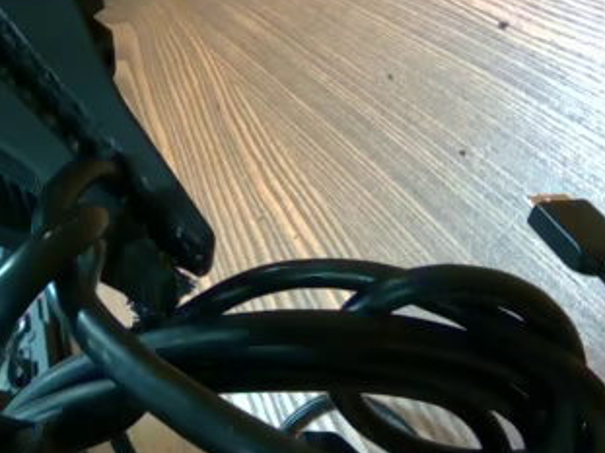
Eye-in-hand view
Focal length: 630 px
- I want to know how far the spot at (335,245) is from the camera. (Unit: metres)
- Close to 0.337m.
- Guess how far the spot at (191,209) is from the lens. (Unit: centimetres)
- I'd estimate 11.5cm.
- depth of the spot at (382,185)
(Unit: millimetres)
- Around 333mm.
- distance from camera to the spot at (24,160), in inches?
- Roughly 4.1in from the viewpoint.
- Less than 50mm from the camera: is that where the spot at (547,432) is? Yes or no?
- No.
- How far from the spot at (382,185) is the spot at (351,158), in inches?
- Around 1.2in, point to point.
